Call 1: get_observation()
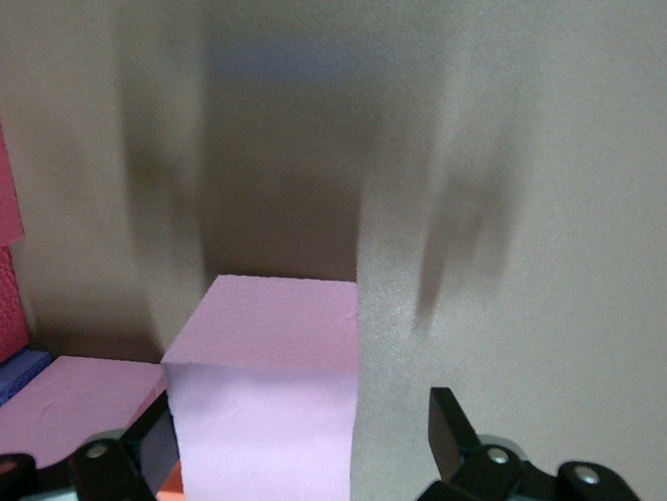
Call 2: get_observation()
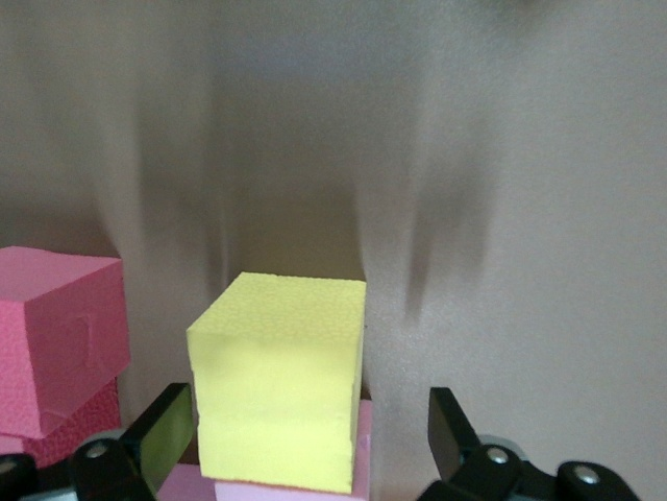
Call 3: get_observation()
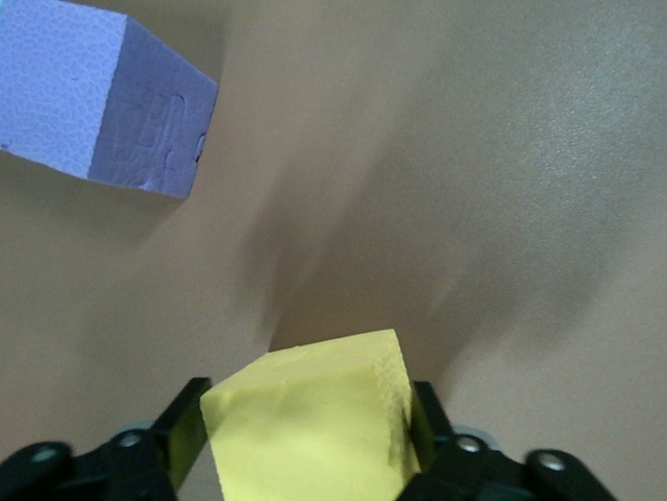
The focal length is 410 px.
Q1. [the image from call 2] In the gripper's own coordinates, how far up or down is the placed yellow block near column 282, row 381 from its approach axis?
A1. 2.1 cm up.

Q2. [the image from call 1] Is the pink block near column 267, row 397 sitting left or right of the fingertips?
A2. Left.

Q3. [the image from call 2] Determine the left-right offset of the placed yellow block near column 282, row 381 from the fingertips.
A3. 0.9 cm to the left.

